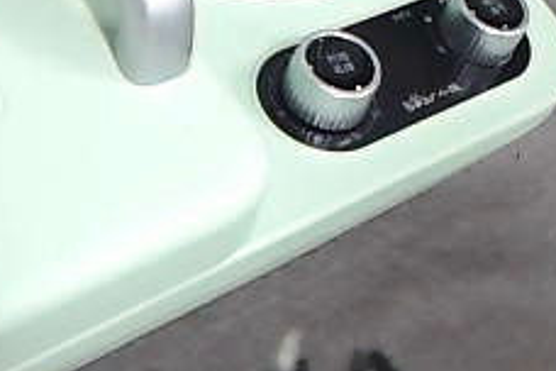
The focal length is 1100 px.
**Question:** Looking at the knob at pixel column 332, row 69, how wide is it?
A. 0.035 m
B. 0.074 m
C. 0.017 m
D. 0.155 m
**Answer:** A

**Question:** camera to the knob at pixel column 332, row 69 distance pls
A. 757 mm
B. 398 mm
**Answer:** B

